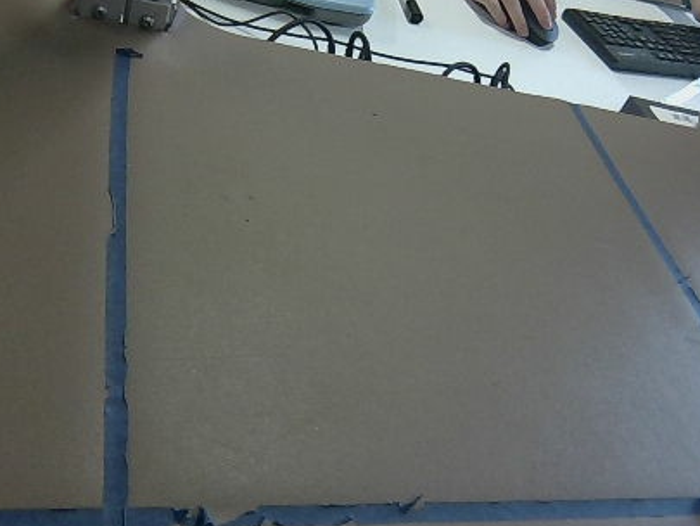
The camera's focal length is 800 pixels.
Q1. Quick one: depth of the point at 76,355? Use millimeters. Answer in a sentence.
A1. Its depth is about 371 millimeters.

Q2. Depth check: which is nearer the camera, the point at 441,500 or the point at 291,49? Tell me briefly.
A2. Closer: the point at 441,500

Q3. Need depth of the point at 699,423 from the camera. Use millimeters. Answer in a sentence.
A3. The camera is 480 millimeters from the point at 699,423.

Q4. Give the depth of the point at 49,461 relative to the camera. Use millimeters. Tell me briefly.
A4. Estimated at 332 millimeters.

